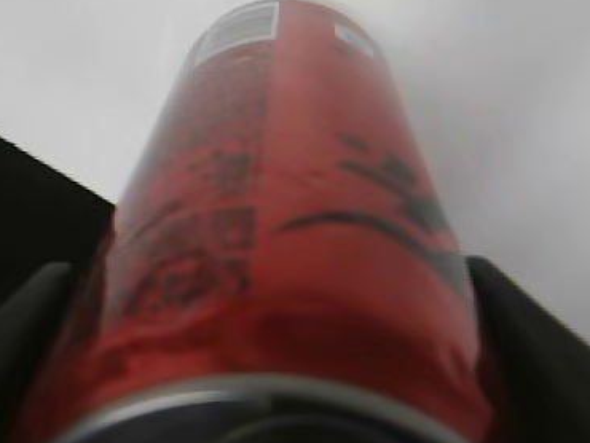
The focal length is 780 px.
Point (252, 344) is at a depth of 0.08 m.
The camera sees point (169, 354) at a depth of 0.08 m.
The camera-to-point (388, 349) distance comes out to 0.08 m.
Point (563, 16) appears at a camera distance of 0.19 m.
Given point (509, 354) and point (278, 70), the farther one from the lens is point (278, 70).
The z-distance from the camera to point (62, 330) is 0.10 m.
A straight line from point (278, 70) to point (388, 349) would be 0.07 m long.
